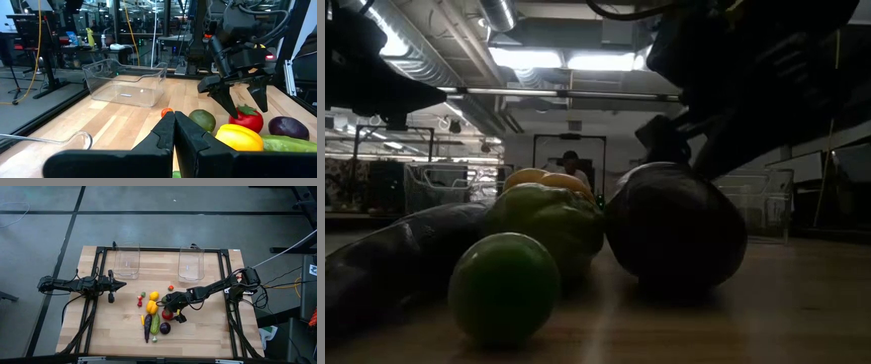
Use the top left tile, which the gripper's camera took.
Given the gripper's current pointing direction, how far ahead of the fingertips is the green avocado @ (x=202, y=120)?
About 22.0 centimeters.
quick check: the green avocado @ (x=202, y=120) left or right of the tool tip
Right.
